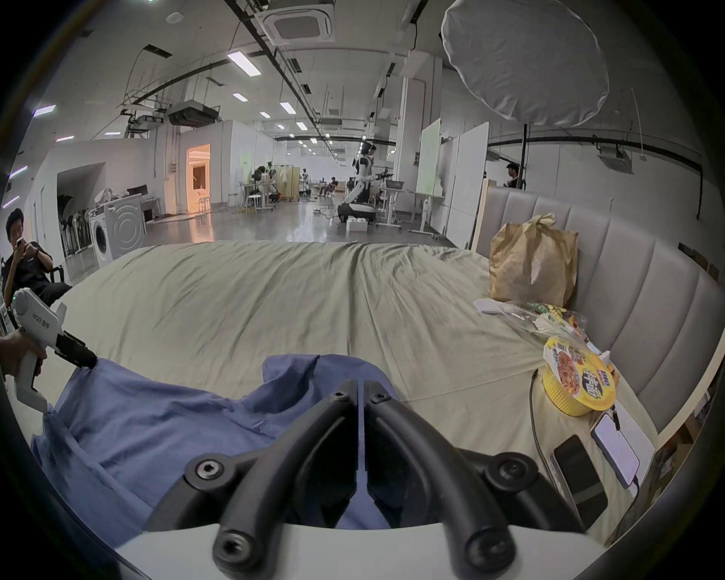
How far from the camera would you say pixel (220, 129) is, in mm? 4454 mm
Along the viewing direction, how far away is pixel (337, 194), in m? 6.273 m
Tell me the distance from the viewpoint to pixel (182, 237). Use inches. 119.1 in
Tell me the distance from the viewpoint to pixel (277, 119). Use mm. 5403 mm
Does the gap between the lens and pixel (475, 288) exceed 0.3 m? Yes
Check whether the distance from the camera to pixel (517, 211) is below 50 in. Yes
